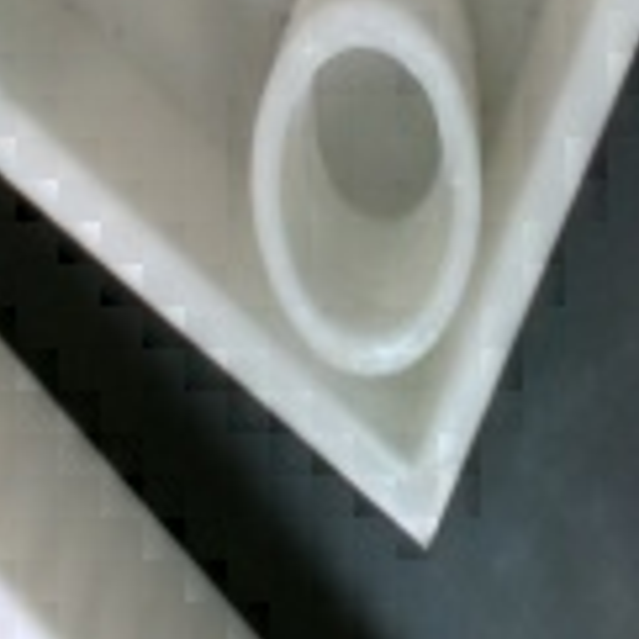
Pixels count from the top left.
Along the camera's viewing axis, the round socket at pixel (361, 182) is 14.8 centimeters out.
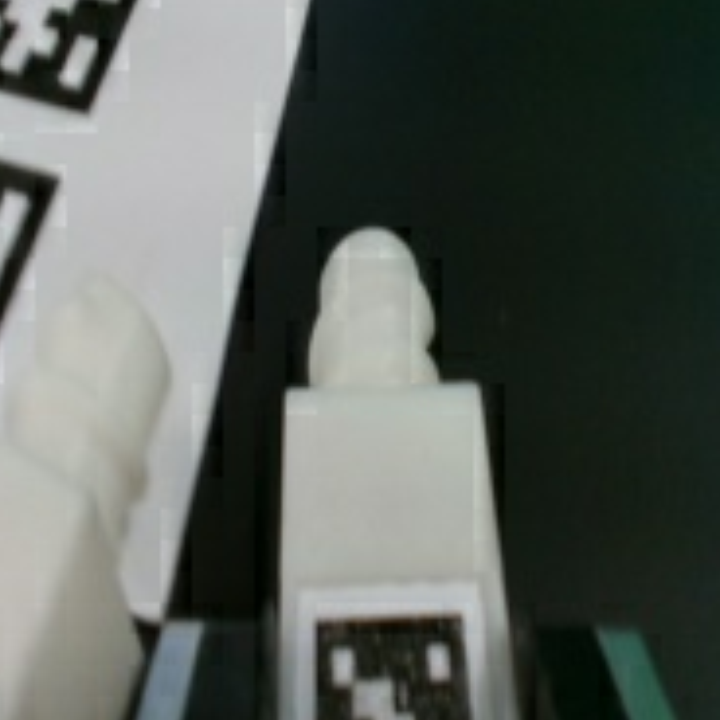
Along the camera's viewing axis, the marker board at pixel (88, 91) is 16.4 centimeters out.
